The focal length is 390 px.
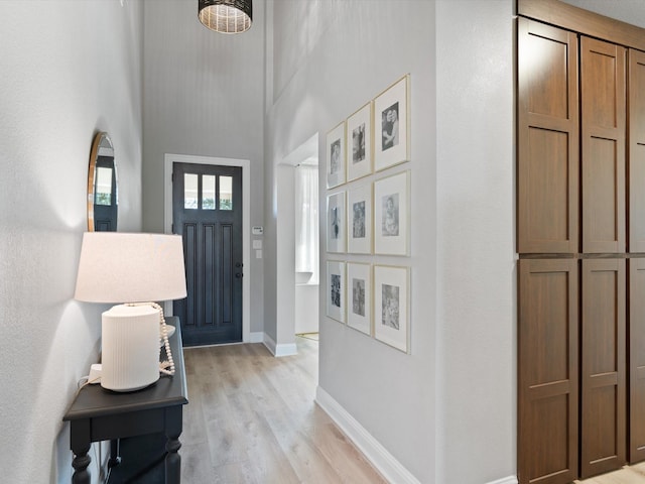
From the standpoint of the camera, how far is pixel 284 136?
13.5 ft

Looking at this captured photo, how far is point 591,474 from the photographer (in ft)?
6.76

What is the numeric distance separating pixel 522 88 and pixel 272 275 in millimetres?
3324

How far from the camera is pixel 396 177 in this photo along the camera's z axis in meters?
2.03

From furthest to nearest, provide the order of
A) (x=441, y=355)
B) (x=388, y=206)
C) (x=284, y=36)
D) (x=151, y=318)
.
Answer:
(x=284, y=36) > (x=388, y=206) > (x=441, y=355) > (x=151, y=318)

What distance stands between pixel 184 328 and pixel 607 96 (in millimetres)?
4489

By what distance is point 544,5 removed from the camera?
1.96 meters

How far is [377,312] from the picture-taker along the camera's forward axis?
7.34 feet

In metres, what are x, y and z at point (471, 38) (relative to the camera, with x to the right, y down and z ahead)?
(0.69, -0.94, 1.82)

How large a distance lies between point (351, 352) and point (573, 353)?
125 cm

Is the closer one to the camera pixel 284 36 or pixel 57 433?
pixel 57 433

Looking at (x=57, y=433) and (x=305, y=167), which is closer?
(x=57, y=433)

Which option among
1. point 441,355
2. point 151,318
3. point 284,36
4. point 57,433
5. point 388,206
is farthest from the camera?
point 284,36

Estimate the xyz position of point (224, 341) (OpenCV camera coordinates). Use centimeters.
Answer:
(-123, 124, 488)

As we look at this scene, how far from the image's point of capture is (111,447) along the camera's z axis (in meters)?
2.16

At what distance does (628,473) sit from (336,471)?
1.59 m

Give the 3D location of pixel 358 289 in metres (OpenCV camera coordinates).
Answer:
(0.23, 0.30, 2.48)

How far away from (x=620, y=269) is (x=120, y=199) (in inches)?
121

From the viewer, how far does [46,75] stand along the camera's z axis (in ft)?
3.65

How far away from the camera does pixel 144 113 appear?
4.56 m

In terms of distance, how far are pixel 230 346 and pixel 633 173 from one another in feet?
13.9

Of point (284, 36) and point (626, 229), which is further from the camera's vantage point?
point (284, 36)

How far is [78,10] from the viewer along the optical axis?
1.46 m
